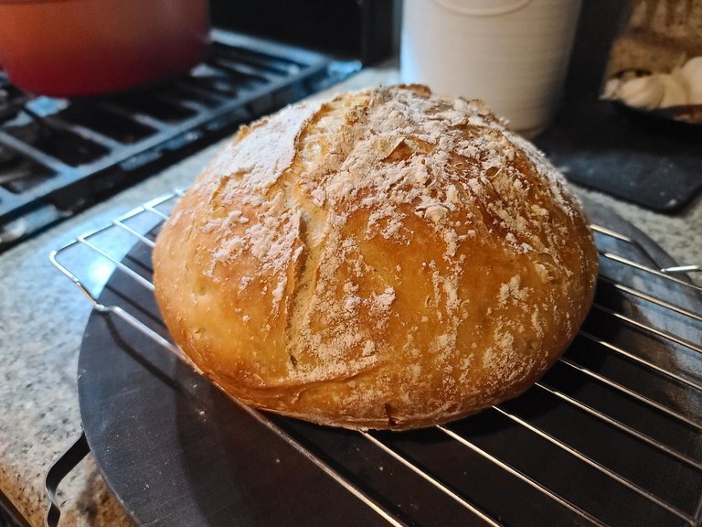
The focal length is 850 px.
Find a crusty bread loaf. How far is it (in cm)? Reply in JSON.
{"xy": [377, 262], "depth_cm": 46.7}
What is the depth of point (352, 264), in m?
0.466
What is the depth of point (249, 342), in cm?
46.9
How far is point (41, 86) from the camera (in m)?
0.768
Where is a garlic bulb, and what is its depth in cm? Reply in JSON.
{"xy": [643, 91], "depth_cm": 72.3}
